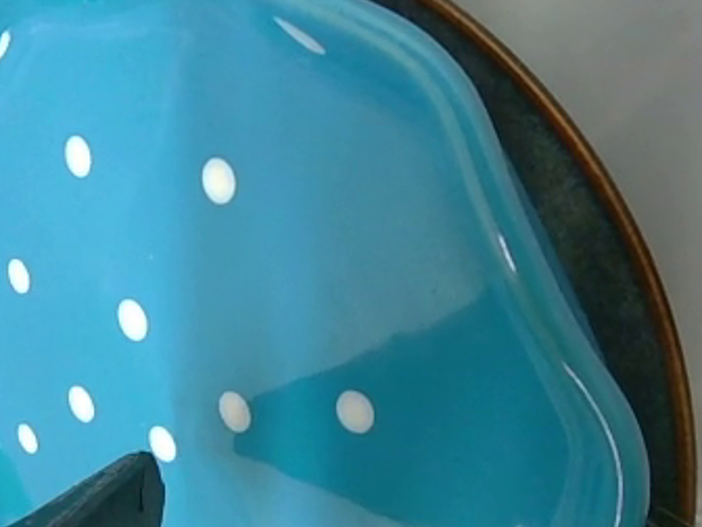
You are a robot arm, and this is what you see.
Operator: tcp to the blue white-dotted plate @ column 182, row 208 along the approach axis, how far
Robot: Looks like 0.043 meters.
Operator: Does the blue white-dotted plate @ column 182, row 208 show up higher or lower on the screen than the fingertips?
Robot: The blue white-dotted plate @ column 182, row 208 is higher in the photo.
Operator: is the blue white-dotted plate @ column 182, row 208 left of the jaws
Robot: yep
